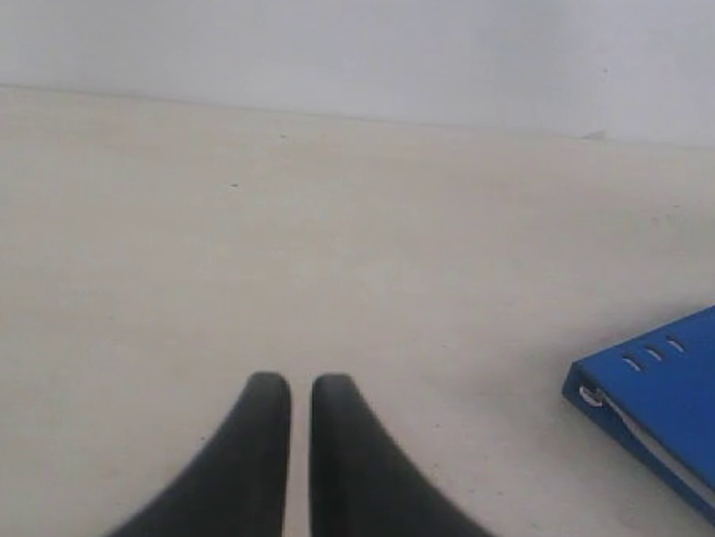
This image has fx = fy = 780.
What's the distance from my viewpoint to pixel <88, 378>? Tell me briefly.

Around 37.5 centimetres.

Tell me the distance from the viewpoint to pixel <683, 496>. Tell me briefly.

Its depth is about 38.2 centimetres.

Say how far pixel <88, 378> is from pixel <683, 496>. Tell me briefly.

Close to 28.7 centimetres.

